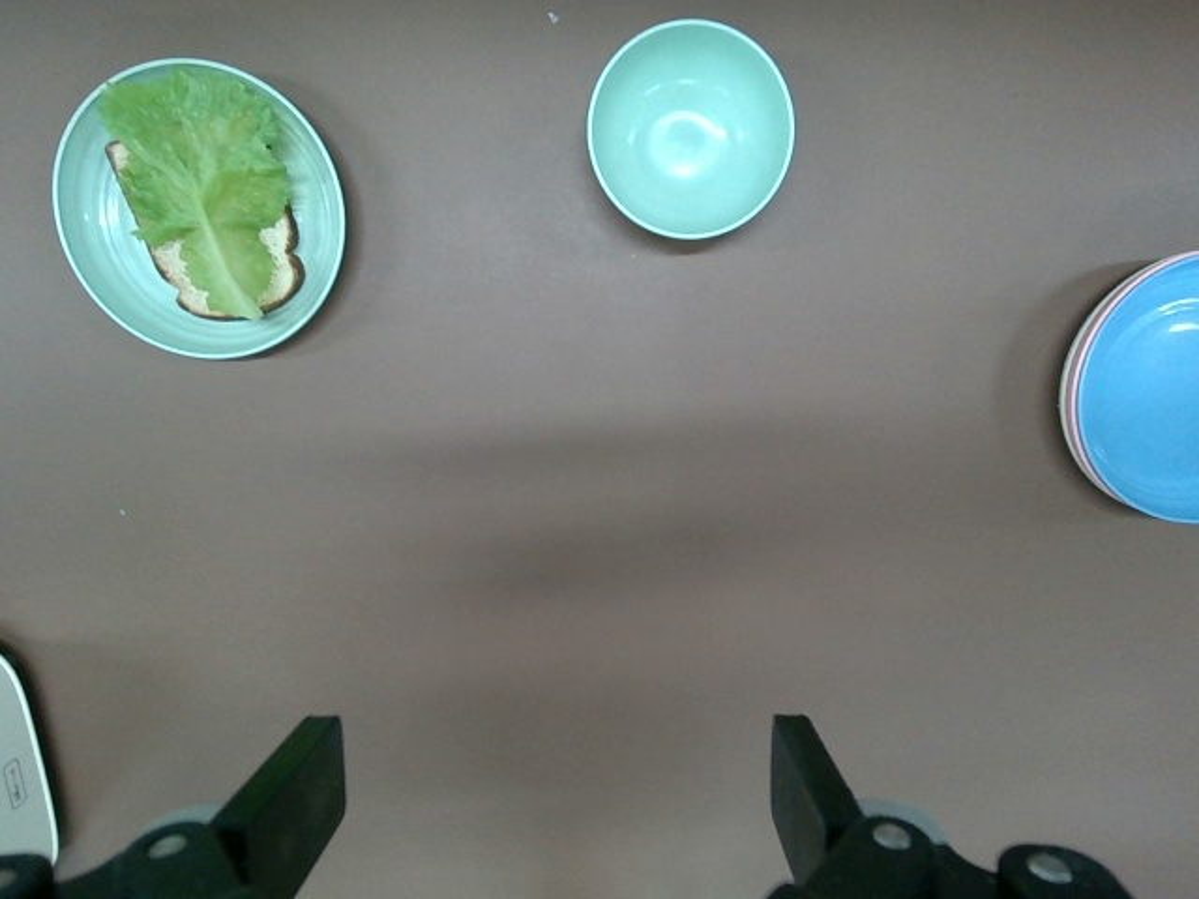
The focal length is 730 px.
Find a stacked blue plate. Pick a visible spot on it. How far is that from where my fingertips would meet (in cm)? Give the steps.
Where the fingertips would meet: pixel (559, 732), depth ≈ 16.4 cm
Stacked blue plate: pixel (1143, 383), depth ≈ 54.9 cm
Forward = object depth − fingertip depth = 54.9 − 16.4 = 38.5 cm
Right of the fingertips ≈ 42.1 cm
Down from the fingertips ≈ -11.9 cm
Straight-line distance = √(forward² + right² + down²) = √(38.5² + 42.1² + (-11.9)²) = 58.3 cm
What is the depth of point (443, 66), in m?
0.51
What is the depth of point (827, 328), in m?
0.55
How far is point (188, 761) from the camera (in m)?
0.62
